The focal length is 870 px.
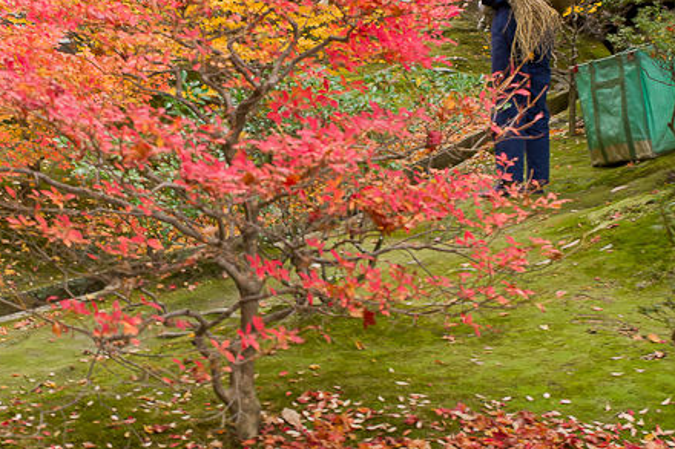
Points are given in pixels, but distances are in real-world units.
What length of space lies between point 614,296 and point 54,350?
183 inches

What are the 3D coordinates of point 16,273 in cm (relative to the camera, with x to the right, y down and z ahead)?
(-364, 56, 956)

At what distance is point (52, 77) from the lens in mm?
4227

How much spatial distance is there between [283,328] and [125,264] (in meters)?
0.92

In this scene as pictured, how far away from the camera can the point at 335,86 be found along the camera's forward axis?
7.38m

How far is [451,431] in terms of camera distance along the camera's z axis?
17.3 ft

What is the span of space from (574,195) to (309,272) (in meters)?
5.86

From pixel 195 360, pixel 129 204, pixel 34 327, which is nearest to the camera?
pixel 129 204

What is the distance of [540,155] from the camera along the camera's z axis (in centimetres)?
877

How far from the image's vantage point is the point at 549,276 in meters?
7.48

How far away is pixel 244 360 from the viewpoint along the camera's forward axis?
15.6 ft

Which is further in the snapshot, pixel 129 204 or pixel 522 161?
pixel 522 161

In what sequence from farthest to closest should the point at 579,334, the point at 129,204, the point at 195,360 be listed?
the point at 579,334
the point at 195,360
the point at 129,204

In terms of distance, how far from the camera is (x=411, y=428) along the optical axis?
532 cm

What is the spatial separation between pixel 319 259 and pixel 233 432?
4.53 feet

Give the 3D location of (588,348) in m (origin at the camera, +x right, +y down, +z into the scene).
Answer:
(1.72, 0.86, 6.21)

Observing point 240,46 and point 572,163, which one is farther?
point 572,163

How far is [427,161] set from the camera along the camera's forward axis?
19.6ft

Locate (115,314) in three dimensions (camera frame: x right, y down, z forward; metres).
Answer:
(-1.09, 0.44, 4.17)

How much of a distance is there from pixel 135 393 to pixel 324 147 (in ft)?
9.76

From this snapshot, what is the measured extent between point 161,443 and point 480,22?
668 inches

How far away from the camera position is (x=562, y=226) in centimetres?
854

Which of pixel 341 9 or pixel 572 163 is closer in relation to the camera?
pixel 341 9
